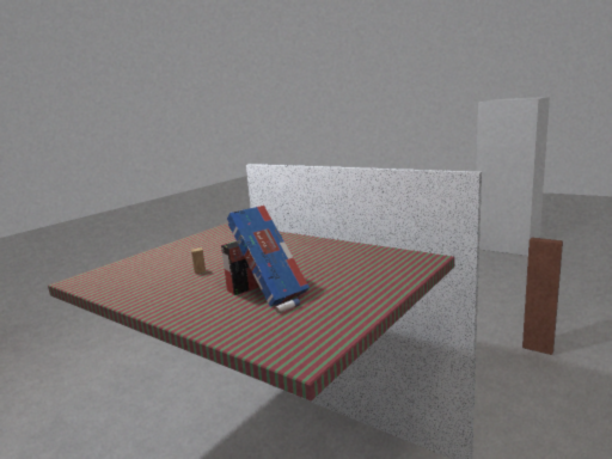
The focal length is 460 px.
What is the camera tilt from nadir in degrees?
74
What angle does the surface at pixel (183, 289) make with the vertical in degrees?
90
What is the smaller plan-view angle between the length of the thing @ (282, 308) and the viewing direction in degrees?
53
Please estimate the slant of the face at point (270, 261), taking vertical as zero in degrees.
44
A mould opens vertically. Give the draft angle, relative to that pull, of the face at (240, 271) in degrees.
0
